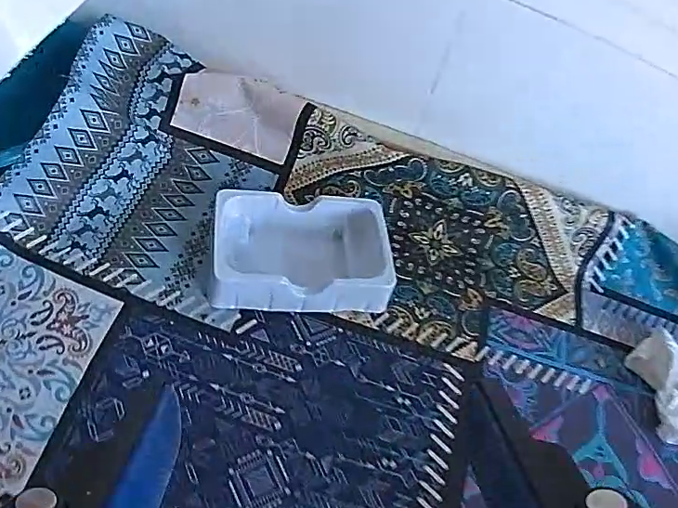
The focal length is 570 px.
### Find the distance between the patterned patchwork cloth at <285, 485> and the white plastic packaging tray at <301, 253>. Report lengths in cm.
Approx. 14.7 cm.

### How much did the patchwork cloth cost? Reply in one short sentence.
The photo doesn't show what the cloth cost, so I can't tell.

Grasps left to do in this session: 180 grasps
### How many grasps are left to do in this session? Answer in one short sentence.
There are 180 grasps left to do.

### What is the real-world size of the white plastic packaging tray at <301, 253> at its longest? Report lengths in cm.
Approx. 11.0 cm.

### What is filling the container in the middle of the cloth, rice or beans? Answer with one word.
Neither

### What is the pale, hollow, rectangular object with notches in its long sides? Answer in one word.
Tray

